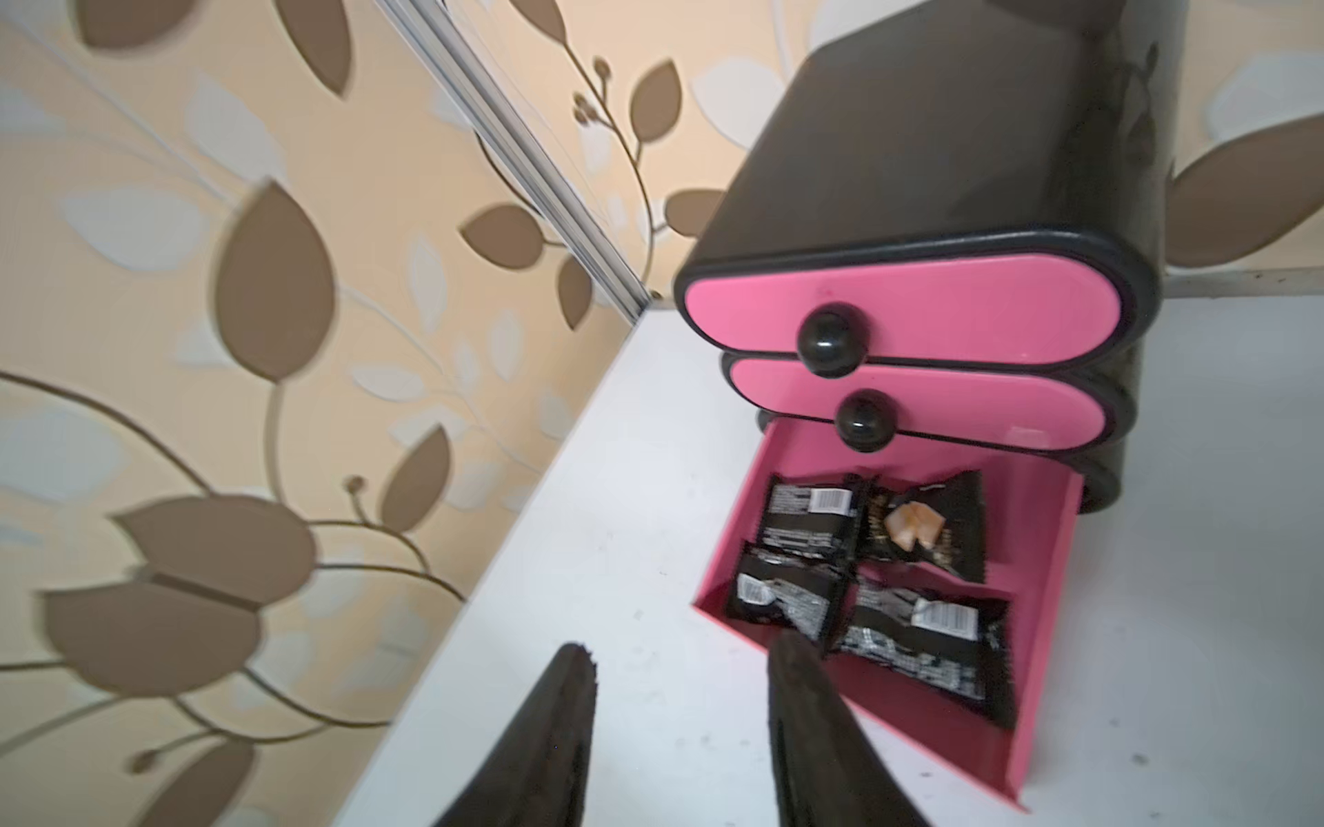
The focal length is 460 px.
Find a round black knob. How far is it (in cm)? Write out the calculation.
Location: (834, 331)
Edges: (797, 341), (867, 341)
Apparent size = 867 - 797 = 70 px
Real size: about 2.8 cm
Distance from the camera = focal length * real size / apparent size = 460 * 2.8 / 70 = 18.4 cm
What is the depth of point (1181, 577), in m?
0.215
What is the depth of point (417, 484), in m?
0.495
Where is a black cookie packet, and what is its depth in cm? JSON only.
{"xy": [921, 524], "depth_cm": 24.7}
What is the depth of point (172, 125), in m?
0.338
